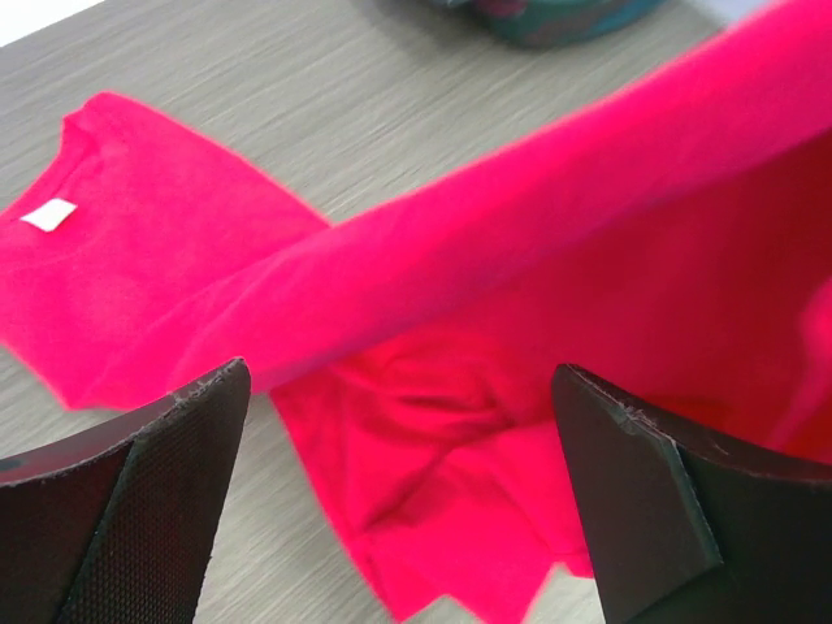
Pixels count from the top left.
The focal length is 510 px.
camera-to-red cloth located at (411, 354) distance - 32 cm
fingertip-to-white label lateral offset - 27 cm to the left
sensor-to-white label distance - 38 cm
